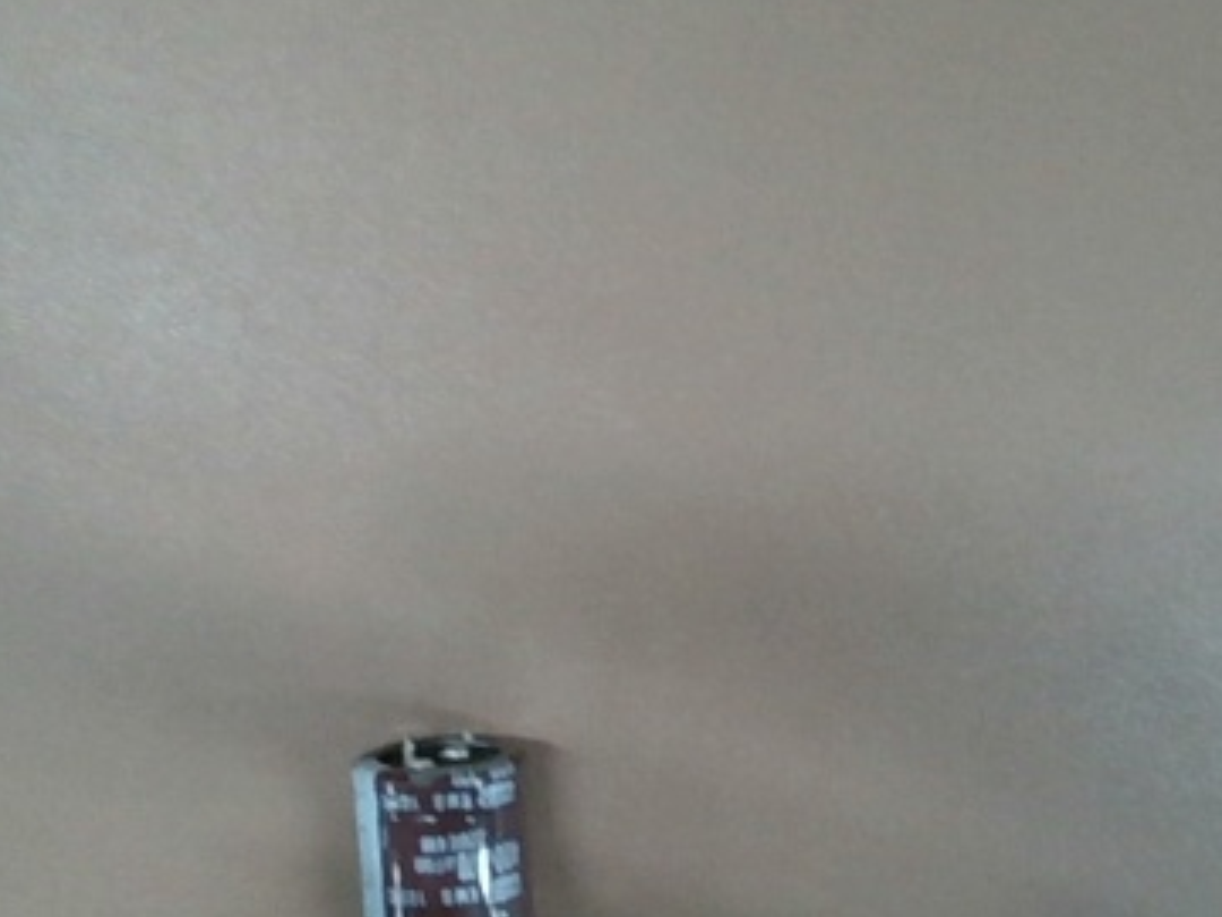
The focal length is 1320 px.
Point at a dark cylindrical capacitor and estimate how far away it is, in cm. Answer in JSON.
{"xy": [446, 905], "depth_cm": 21.7}
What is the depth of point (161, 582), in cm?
24.3
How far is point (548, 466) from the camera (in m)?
0.239
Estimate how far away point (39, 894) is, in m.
0.250
